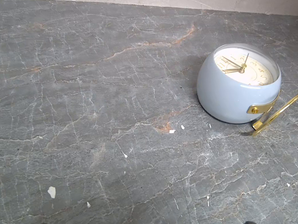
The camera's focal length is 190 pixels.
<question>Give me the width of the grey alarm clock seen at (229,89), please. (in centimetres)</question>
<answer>Approx. 8.3 centimetres.</answer>
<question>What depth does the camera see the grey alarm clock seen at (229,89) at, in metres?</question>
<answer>Approx. 0.194 metres.</answer>
